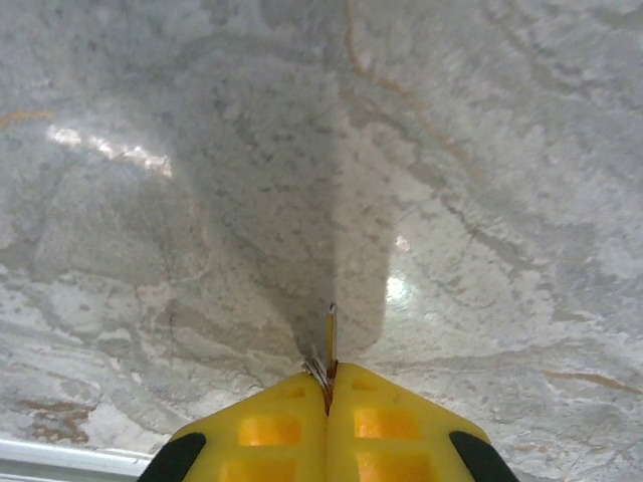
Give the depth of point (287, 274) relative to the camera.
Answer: 0.084 meters.
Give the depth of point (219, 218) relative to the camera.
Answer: 0.077 meters.
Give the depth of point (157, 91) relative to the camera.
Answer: 0.065 meters.
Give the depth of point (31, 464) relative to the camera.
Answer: 0.110 meters.
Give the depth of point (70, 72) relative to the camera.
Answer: 0.063 meters.
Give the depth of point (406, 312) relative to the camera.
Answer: 0.091 meters.
